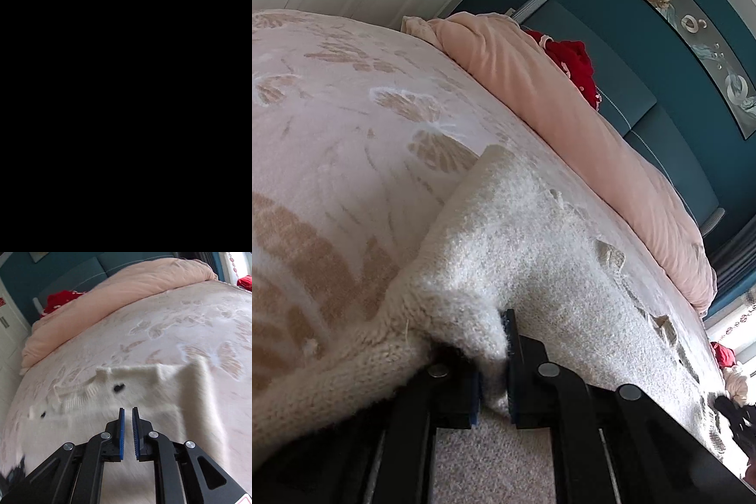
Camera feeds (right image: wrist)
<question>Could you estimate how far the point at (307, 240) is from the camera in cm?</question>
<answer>6.9</answer>
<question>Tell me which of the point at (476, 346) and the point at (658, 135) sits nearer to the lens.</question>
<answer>point at (476, 346)</answer>
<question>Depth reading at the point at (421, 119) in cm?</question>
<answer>18.2</answer>
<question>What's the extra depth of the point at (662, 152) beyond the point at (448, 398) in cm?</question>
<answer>129.1</answer>
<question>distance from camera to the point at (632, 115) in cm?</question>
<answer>127.5</answer>
